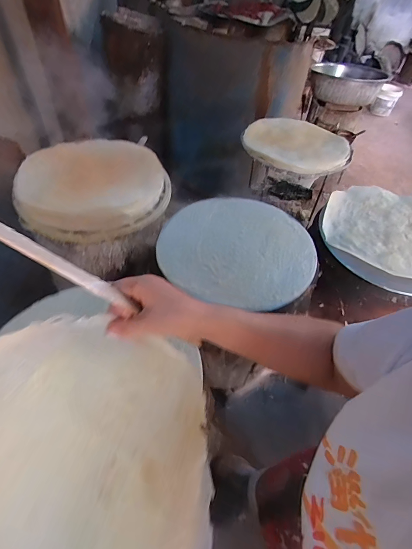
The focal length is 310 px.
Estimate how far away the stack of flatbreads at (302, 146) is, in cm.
111.1
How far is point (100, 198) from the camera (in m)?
0.81
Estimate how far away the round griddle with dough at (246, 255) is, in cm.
73.7
